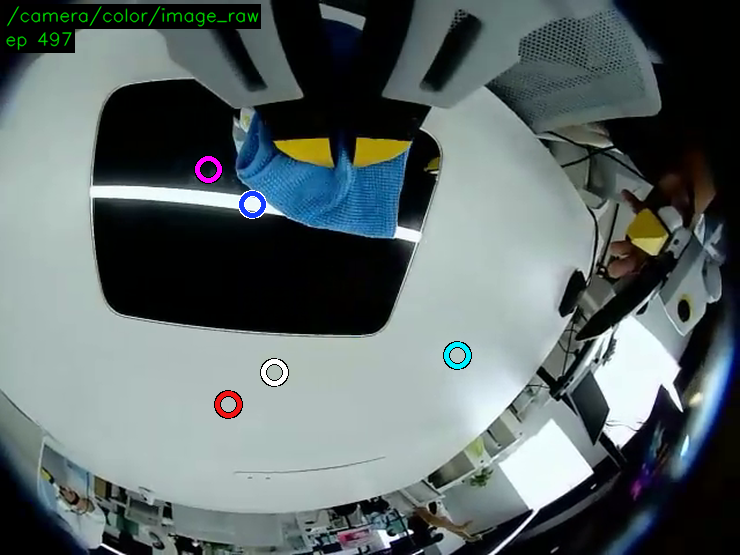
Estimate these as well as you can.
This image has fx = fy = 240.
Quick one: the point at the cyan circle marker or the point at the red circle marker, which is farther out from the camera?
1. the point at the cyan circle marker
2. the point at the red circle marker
1
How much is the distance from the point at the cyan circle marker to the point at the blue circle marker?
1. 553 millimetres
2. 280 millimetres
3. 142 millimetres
2
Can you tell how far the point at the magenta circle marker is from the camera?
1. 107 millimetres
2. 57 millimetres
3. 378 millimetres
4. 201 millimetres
1
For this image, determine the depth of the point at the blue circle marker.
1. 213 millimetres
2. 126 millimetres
2
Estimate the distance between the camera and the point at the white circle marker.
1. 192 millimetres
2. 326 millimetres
1
